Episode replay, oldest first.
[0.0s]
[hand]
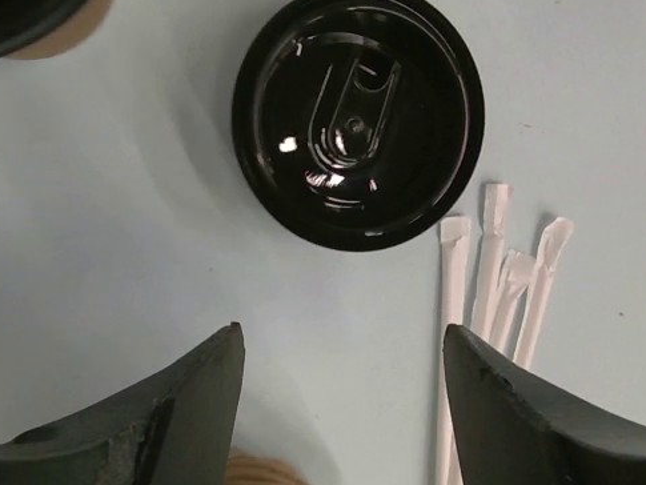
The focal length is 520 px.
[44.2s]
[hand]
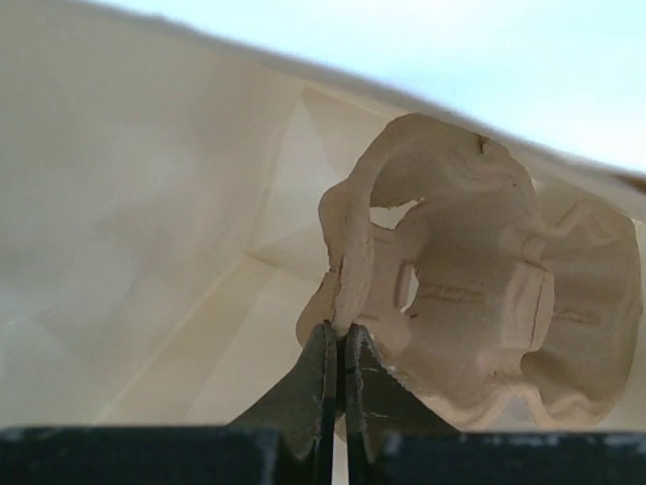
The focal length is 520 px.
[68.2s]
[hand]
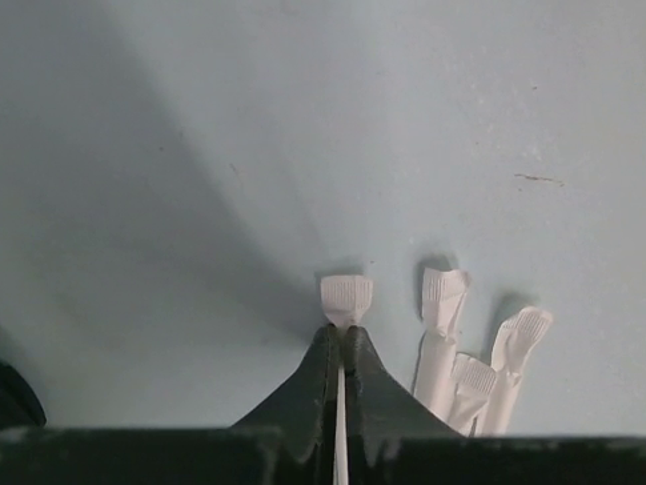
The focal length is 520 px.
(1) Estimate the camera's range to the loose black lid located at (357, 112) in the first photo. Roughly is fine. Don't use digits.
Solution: Nineteen centimetres
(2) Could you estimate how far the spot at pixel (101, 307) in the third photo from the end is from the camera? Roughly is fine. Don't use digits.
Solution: Twenty centimetres
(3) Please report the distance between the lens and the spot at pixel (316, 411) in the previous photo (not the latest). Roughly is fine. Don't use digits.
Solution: Nine centimetres
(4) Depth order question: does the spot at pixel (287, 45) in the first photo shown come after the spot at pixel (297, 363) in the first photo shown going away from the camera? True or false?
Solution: False
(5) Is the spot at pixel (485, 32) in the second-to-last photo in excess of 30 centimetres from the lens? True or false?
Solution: False
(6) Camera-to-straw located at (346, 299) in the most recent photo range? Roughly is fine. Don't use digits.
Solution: Fourteen centimetres
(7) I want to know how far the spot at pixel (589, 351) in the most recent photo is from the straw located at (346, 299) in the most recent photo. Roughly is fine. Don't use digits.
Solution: Nine centimetres
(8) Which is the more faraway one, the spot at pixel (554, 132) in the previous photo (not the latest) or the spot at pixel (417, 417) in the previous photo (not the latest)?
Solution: The spot at pixel (554, 132) in the previous photo (not the latest)
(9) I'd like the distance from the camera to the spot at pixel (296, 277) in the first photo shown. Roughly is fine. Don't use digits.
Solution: Twenty-two centimetres
